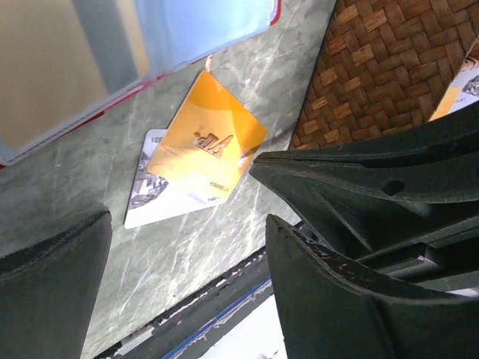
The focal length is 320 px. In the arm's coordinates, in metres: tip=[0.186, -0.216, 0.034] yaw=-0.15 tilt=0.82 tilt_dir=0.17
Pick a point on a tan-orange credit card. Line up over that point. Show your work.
Tan-orange credit card: pixel (215, 136)
Going straight down, the gripper lands at: (150, 192)
Offset right in the picture ~ 0.044 m
Offset up in the picture ~ 0.016 m
Picture right, in the arm's axes = (cos(yaw), sin(yaw)) = (cos(-0.15), sin(-0.15)) = (0.989, -0.149)
Picture up, in the arm's axes = (-sin(yaw), cos(yaw)) = (0.149, 0.989)
Move = offset right * picture right + offset up * picture up = 0.044 * (0.989, -0.149) + 0.016 * (0.149, 0.989) = (0.046, 0.009) m
New position = tip + move = (0.186, -0.216) + (0.046, 0.009) = (0.232, -0.207) m
Length of the move = sqrt(0.046**2 + 0.009**2) = 0.047 m
Lined up to begin with (within 0.02 m)? 0.047 >= 0.02, so no
